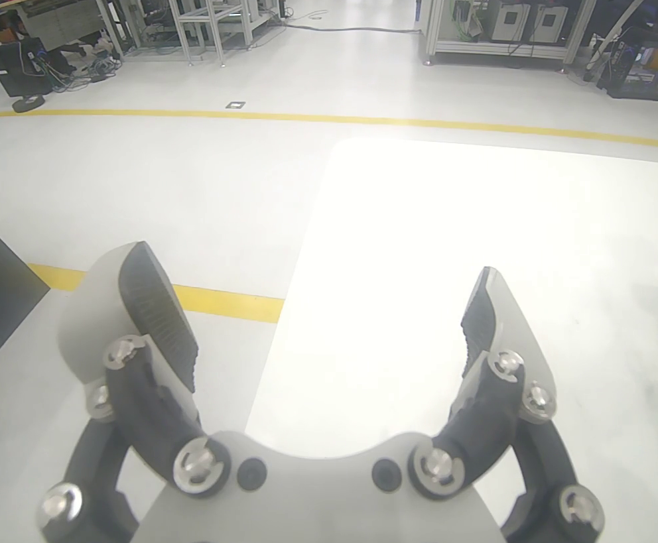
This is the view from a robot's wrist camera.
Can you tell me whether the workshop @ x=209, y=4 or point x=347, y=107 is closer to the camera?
Point x=347, y=107.
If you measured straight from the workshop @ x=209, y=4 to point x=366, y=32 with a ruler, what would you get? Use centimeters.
It's about 177 centimeters.
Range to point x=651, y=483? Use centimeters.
It's about 22 centimeters away.
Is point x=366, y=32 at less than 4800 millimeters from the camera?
yes
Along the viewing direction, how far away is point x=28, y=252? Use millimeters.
I'd say 1368 millimeters.
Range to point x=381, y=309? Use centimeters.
Maybe 33 centimeters.
